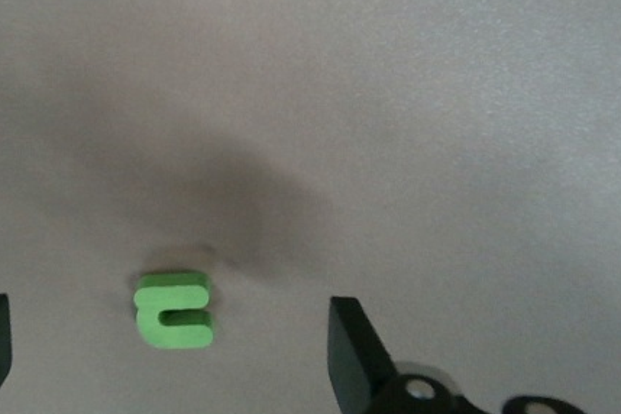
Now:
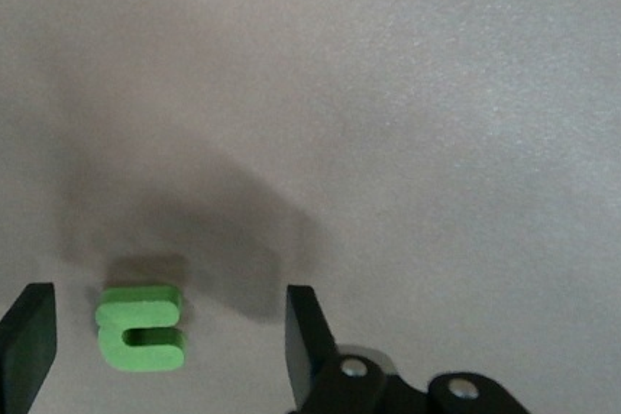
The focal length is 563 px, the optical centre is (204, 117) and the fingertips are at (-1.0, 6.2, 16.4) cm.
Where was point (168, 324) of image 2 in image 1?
[199, 306]
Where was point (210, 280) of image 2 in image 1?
[235, 265]
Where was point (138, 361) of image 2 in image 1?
[172, 339]
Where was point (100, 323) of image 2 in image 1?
[138, 305]
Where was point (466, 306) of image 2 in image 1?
[466, 289]
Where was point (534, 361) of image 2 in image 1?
[530, 339]
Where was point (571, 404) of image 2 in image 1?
[564, 379]
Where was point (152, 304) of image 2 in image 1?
[184, 288]
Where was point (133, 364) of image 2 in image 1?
[169, 342]
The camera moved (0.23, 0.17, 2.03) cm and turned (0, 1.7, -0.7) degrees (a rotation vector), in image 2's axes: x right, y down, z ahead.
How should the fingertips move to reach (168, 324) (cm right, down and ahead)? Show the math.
In image 1: (199, 306)
Lens distortion: small
Without the rotation = (199, 306) rotated by (0, -1.7, 0.7) degrees = (180, 306)
Shift in y = 306 - 324 = -18 px
Pixels from centre = 306 - 117 = 189 px
Depth = (focal length · move down - pixels from centre · move ahead) / shift = (563 · 0.17 - 189 · 2.03) / (-18) = (95.71 - 383.67) / (-18) = -287.96 / (-18) = 16.0 cm
Right of the camera = (x - centre x) · depth / focal length = (168 - 204) · 16.0 / 563 = -1.0 cm
Down from the camera = (y - centre y) · depth / focal length = (324 - 117) · 16.0 / 563 = 5.9 cm
Offset = (right, down, depth) - fingertips = (-1.0, 5.9, 16.0) - (-1.0, 6.2, 16.4) = (0.0, -0.3, -0.4) cm
Between the fingers? yes
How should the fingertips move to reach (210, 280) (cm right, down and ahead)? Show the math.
In image 1: (235, 265)
Lens distortion: small, but there's too little parallax to triangulate reliably
Depth ≈ 16.2 cm
Right of the camera = (x - centre x) · depth / focal length = (210 - 204) · 16.2 / 563 = 0.2 cm
Down from the camera = (y - centre y) · depth / focal length = (280 - 117) · 16.2 / 563 = 4.7 cm
Offset = (right, down, depth) - fingertips = (0.2, 4.7, 16.2) - (-1.0, 6.2, 16.4) = (1.2, -1.5, -0.2) cm
Between the fingers? maybe
